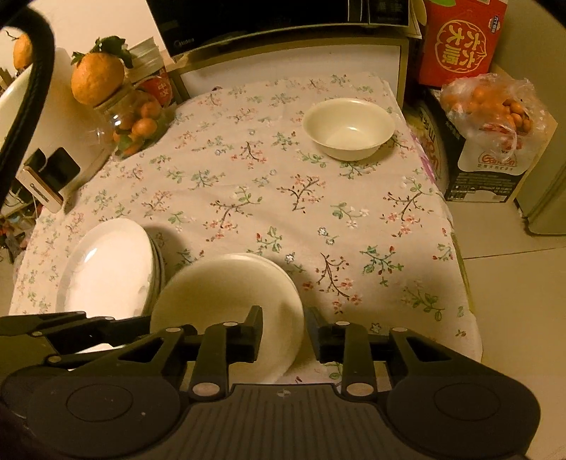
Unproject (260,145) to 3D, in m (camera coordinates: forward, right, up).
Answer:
(0.330, -0.033, 0.139)

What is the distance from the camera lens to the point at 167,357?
0.217 ft

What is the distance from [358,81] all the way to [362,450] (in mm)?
494

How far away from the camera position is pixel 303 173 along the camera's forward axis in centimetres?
29.1

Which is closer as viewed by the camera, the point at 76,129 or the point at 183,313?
the point at 183,313

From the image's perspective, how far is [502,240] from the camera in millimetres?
497

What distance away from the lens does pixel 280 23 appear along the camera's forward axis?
0.301 metres

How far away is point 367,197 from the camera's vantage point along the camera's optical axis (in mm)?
262

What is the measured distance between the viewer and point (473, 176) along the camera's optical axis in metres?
0.479

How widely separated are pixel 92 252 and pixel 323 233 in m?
0.272

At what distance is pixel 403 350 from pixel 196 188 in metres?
0.298

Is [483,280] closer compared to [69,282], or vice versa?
[69,282]

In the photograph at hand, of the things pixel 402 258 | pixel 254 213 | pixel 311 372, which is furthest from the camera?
pixel 254 213

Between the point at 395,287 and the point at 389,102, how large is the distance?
0.296 metres

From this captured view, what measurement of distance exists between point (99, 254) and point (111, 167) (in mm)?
200

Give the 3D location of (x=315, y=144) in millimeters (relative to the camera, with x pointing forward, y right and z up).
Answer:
(314, 38, 133)

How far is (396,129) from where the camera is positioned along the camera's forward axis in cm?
30.3

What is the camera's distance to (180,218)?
290mm

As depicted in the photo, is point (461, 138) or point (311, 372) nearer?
point (311, 372)

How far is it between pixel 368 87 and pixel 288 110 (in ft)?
0.486

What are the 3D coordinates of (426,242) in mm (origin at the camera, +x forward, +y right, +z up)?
(225, 135, 7)

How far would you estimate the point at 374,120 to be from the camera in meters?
0.286

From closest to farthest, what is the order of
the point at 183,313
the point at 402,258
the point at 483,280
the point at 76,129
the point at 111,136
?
the point at 183,313, the point at 402,258, the point at 76,129, the point at 111,136, the point at 483,280
